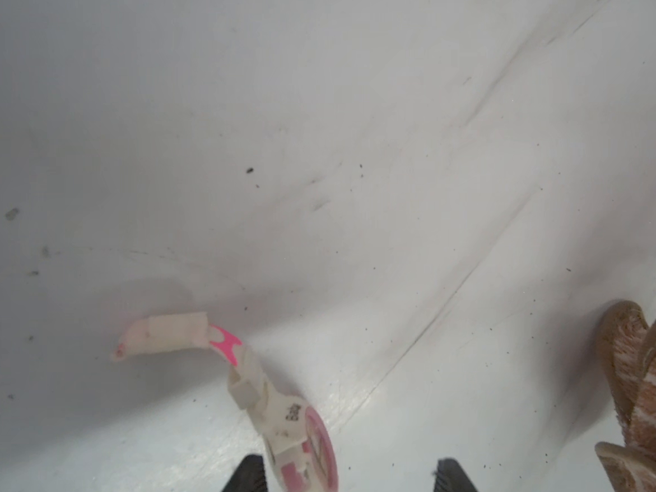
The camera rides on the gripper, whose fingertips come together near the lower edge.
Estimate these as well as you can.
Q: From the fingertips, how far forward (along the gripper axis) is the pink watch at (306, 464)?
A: approx. 0.9cm
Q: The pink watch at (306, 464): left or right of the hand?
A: left
